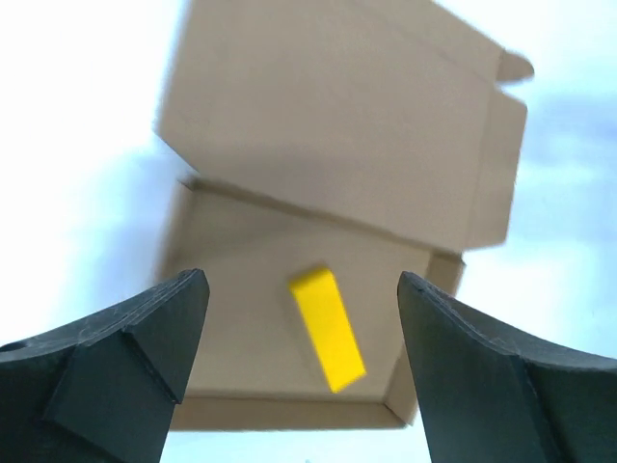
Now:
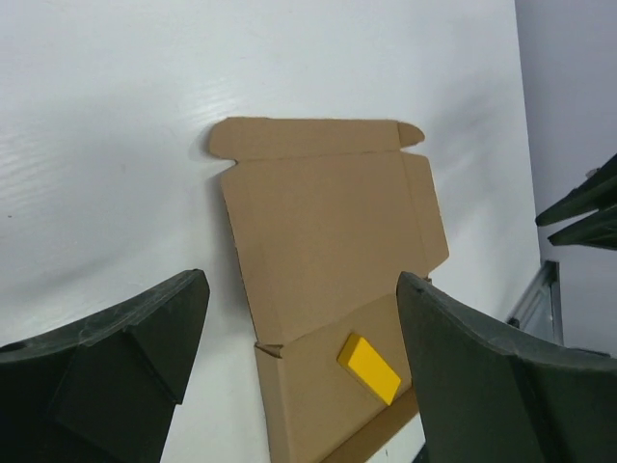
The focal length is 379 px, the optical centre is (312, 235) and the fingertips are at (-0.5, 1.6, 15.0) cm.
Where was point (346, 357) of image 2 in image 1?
[298, 282]
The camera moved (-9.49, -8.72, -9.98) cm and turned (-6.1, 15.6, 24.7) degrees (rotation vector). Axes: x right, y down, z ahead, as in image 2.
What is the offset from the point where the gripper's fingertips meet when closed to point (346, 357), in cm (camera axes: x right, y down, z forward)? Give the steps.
Same point in image 1: (298, 282)
Lens distortion: small
Corrected for the turn = (298, 282) rotated by (6.1, -15.6, -24.7) degrees = (208, 268)
Disparity in x = 208 - 346 = -138 px
Pixels from centre = 208 - 312 = -104 px
Depth = (focal length * move right - pixels from centre * move ahead) / disparity = (379 * (-9.49) - (-104) * (-9.98)) / (-138) = (-3596.71 - 1037.92) / (-138) = -4634.63 / (-138) = 33.6 cm
Right of the camera = (x - centre x) * depth / focal length = (346 - 312) * 33.6 / 379 = 3.0 cm
Down from the camera = (y - centre y) * depth / focal length = (357 - 235) * 33.6 / 379 = 10.8 cm
Offset = (right, down, depth) - fingertips = (3.0, 10.8, 33.6) - (-0.5, 1.6, 15.0) = (3.5, 9.2, 18.6) cm
Between the fingers? no
